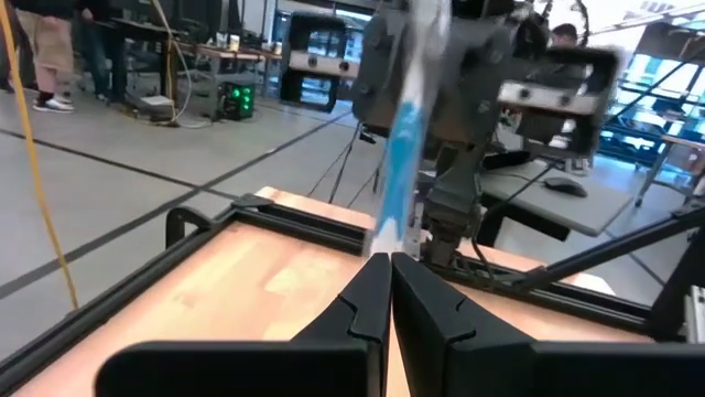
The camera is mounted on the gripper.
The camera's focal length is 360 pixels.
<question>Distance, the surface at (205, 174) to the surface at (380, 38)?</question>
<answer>2.92 m.</answer>
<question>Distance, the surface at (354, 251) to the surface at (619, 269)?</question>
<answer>2.82 m.</answer>
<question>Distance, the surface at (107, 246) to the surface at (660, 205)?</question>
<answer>5.00 m.</answer>
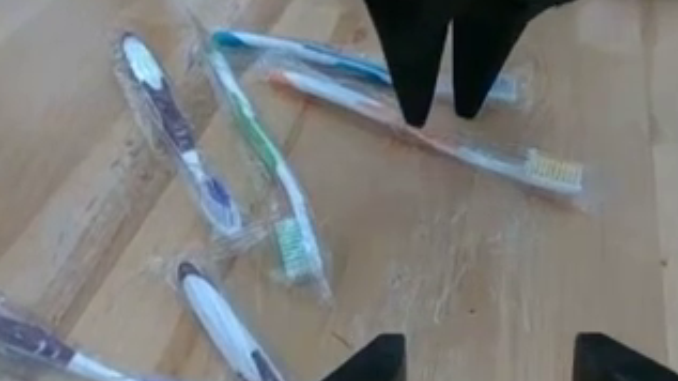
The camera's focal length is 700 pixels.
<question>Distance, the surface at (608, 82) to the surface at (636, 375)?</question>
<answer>0.37 m.</answer>
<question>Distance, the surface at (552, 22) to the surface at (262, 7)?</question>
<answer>0.19 m.</answer>
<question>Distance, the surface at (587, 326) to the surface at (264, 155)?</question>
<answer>0.18 m.</answer>
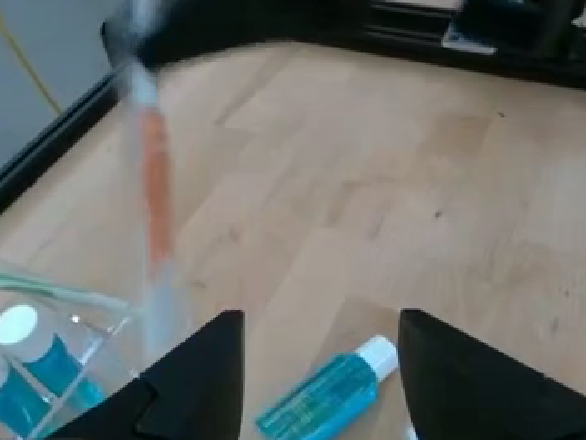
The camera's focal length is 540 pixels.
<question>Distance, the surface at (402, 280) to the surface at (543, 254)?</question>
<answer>0.10 m.</answer>
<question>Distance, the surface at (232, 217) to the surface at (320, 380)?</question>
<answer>0.16 m.</answer>
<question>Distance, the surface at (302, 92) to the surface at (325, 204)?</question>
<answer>0.15 m.</answer>
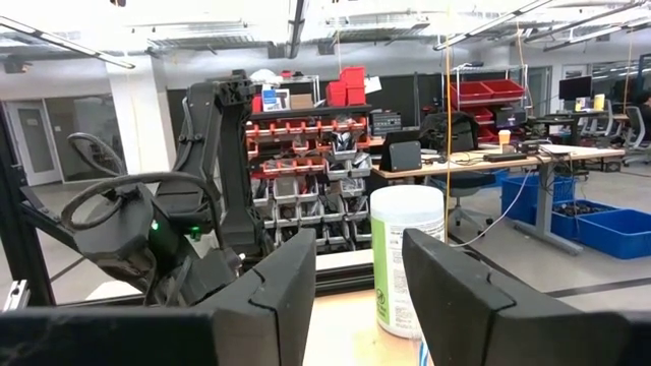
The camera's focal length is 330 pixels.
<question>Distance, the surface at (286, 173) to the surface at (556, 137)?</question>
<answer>3.22 m.</answer>
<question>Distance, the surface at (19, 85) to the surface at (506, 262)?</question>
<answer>6.74 m.</answer>
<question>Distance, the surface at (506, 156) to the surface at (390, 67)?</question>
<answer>3.29 m.</answer>
